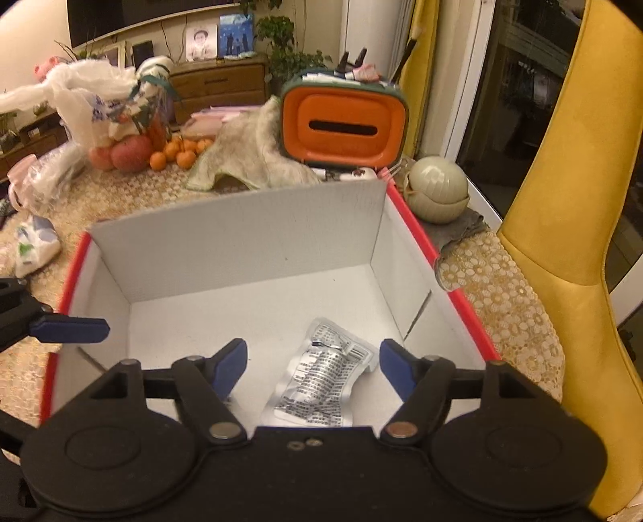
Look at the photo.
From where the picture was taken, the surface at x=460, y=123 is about 47.3 inches away.
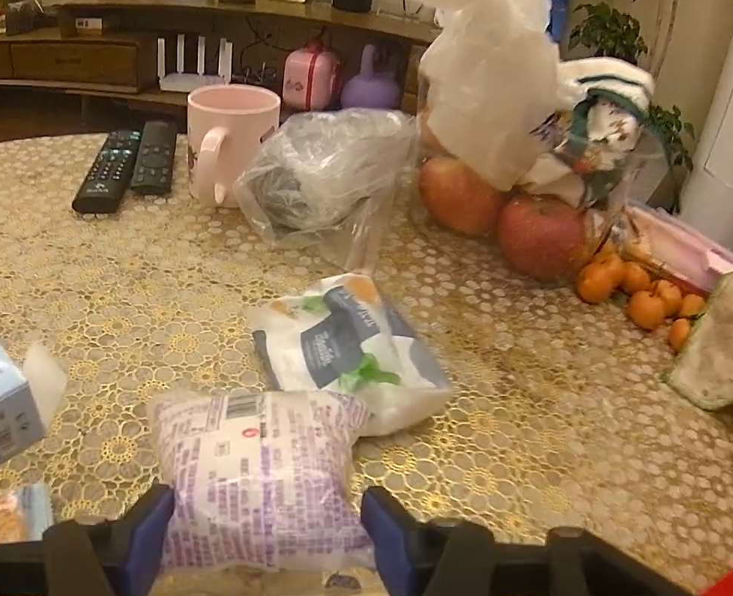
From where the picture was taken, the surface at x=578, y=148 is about 16.8 inches away.
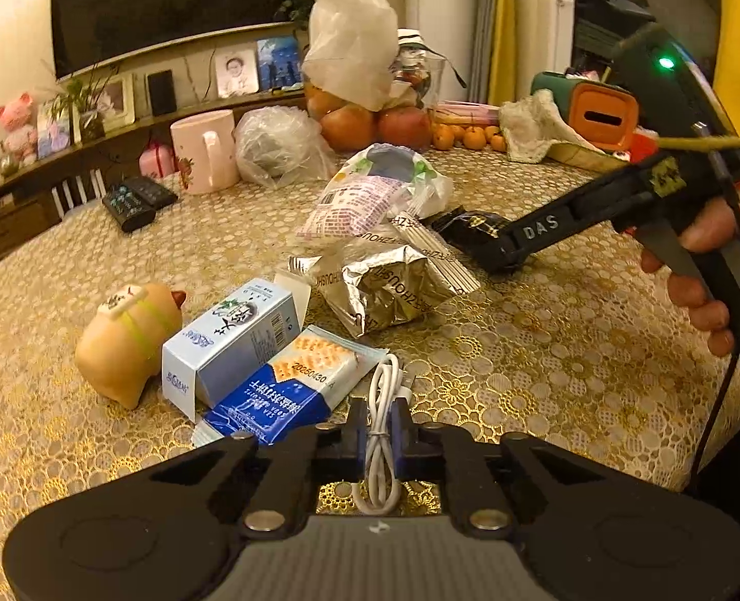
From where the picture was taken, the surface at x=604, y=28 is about 53.3 inches away.
